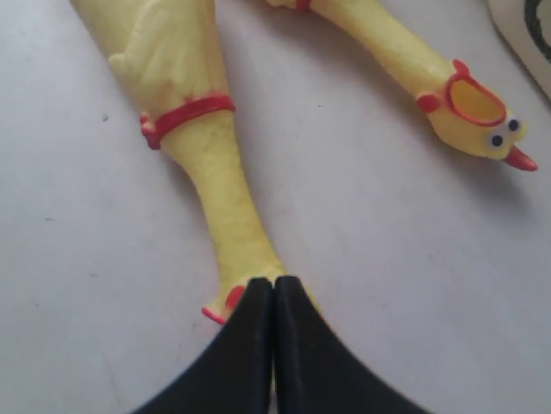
[request] The spot at 152,202 closer than 20 inches to the lens?
[reply] yes
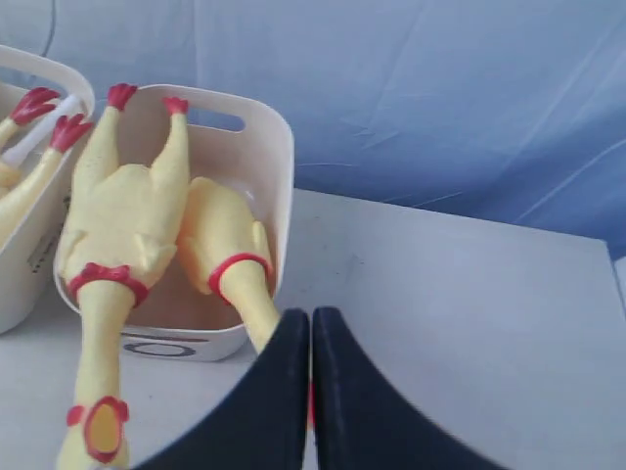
[request] The spot at 514,100 closer than 20 inches to the lens?
[reply] no
